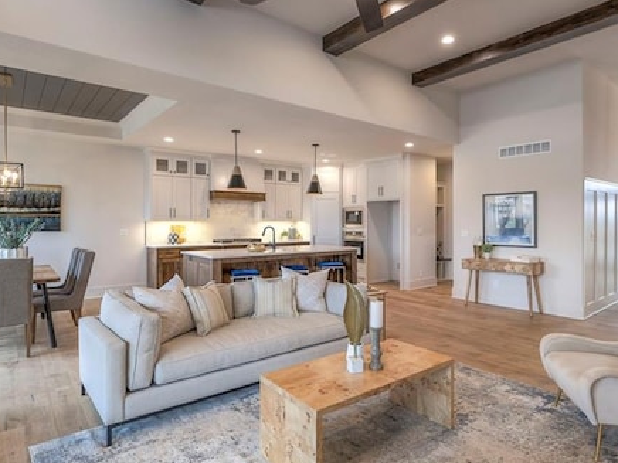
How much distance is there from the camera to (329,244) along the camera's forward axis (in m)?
9.25

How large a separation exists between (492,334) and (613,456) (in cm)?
241

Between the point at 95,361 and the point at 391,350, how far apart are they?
6.56ft

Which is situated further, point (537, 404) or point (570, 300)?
point (570, 300)

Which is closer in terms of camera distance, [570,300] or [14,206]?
[570,300]

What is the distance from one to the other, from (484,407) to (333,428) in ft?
3.72

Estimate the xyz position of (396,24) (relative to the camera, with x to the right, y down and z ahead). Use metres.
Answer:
(0.89, -2.11, 3.78)

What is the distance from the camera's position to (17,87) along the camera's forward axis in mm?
5338

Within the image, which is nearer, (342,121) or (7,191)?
(342,121)

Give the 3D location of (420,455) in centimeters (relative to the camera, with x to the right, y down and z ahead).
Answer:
(67, 131, 232)

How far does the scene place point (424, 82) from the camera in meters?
5.57

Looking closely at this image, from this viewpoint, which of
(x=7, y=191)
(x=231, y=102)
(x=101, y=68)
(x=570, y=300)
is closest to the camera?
(x=101, y=68)

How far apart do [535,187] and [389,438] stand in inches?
179

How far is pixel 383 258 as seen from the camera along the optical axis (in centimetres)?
887

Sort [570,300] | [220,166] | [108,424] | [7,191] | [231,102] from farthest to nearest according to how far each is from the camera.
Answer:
1. [220,166]
2. [7,191]
3. [570,300]
4. [231,102]
5. [108,424]

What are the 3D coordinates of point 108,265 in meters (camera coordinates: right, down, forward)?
(-3.59, 0.59, 7.56)

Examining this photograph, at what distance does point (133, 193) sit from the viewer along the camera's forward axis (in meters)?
7.76

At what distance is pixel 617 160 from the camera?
228 inches

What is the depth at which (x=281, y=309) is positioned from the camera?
3.83 meters

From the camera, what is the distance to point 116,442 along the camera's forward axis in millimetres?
2648

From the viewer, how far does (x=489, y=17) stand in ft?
12.9

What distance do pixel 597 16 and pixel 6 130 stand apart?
810 centimetres

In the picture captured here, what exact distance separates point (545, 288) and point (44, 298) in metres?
6.40
